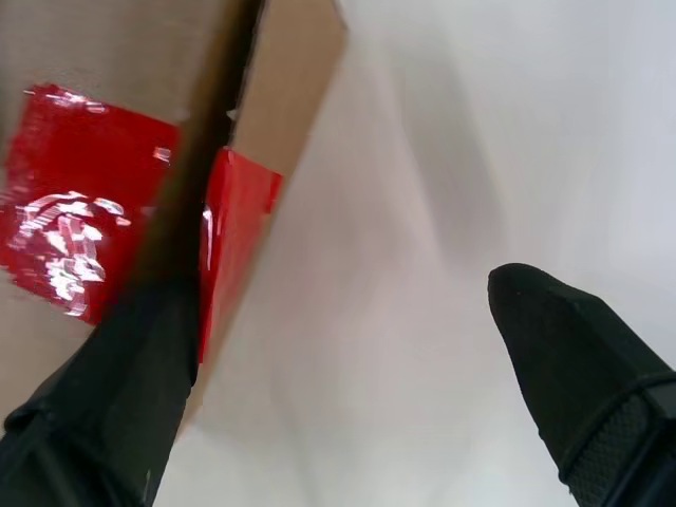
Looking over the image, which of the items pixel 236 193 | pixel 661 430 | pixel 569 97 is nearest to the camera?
pixel 661 430

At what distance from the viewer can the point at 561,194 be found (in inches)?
4.55

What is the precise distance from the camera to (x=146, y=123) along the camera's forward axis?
78 mm

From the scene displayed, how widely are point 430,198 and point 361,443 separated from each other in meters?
0.081

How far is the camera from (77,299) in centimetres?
8.6

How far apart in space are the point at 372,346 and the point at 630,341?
77 millimetres

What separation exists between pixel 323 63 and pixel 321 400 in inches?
4.12

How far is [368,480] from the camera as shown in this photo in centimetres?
13.3

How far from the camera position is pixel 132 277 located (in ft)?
0.278

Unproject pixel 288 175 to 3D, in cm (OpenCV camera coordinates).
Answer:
(-1.3, -2.5, 13.5)

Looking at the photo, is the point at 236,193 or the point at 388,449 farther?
the point at 388,449

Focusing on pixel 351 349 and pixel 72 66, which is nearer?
pixel 72 66

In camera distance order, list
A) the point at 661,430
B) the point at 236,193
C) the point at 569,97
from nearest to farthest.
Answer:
the point at 661,430 < the point at 236,193 < the point at 569,97

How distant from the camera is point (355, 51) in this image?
0.129 m

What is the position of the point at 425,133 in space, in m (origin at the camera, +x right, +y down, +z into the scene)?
(0.030, -0.036, 0.126)

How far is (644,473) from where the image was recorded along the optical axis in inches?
2.24

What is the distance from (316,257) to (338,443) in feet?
0.203

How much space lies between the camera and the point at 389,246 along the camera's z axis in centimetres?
13.0

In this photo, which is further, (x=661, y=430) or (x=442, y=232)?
(x=442, y=232)

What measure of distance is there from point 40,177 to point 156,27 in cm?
3.8

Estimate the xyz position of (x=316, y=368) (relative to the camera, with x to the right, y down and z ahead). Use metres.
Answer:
(-0.004, 0.038, 0.137)

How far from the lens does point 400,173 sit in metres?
0.128
